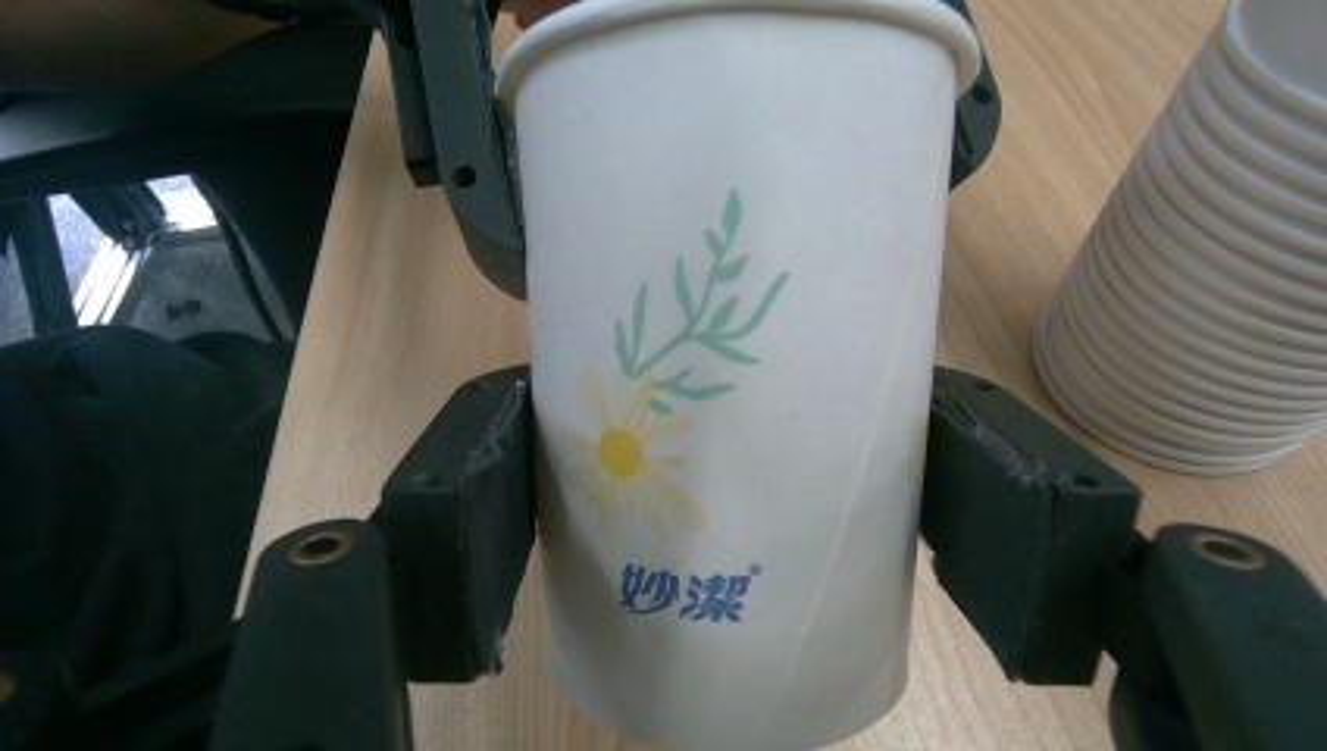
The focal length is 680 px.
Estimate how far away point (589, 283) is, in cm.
7.6
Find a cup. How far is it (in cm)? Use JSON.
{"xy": [733, 126], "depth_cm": 6.7}
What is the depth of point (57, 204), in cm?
127.3
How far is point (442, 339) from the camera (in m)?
0.228
